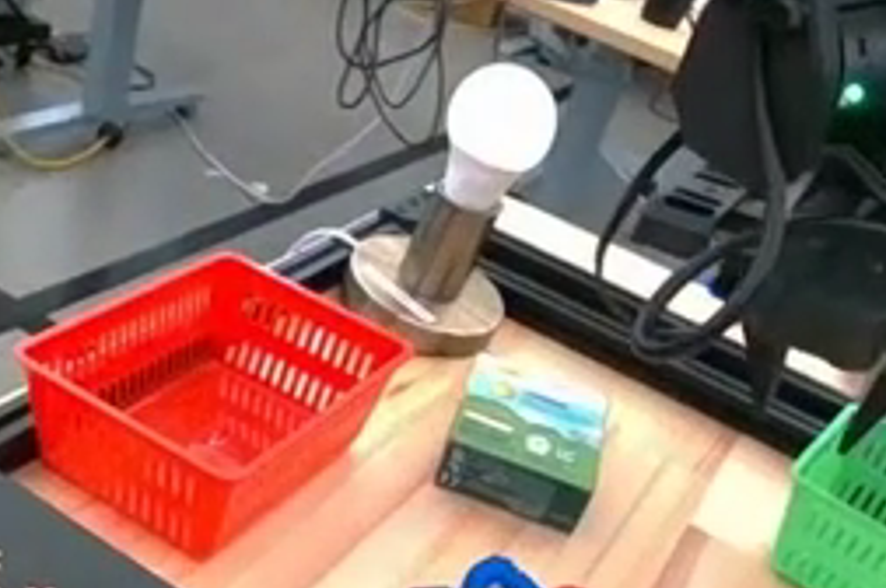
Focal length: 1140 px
Q: Swinging the camera left or right: which one points it more at the red basket near [204, 390]?
A: Left.
Q: Suppose a fan blew on the red basket near [204, 390] from the side that faces away from the centre of the picture. Which way would it get pushed, left or right?
A: Right.
